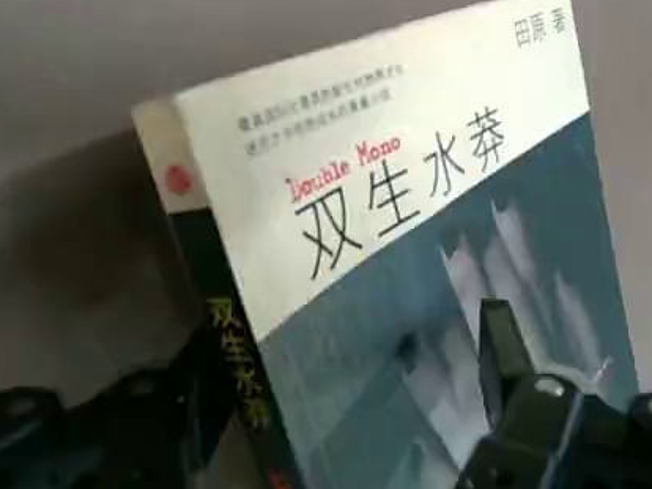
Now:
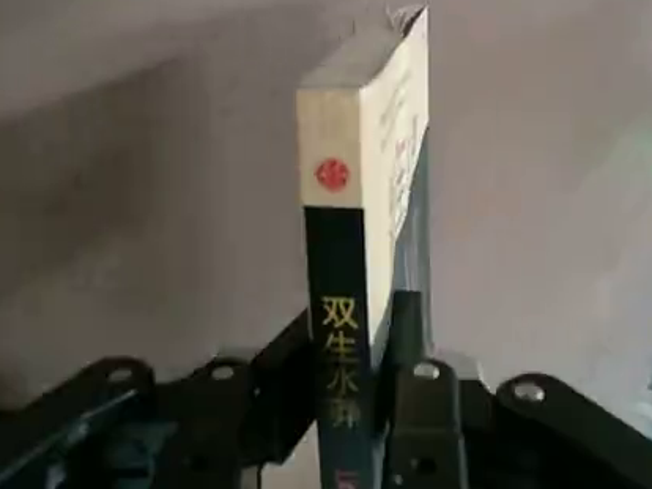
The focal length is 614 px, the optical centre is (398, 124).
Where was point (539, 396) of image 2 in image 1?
on the gripper
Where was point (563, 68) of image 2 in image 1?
out of view
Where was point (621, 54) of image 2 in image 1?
out of view
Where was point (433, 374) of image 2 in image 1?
on the gripper
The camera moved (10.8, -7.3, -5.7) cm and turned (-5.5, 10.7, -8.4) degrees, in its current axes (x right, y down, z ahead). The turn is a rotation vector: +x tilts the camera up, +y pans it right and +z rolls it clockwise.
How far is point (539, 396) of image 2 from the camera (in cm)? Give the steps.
In image 1: it moves with the camera, so can't triangulate
Depth by eye ~ 10.1 cm
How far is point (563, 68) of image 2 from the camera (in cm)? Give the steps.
In image 1: out of view, so can't triangulate
Depth by eye ~ 57.5 cm
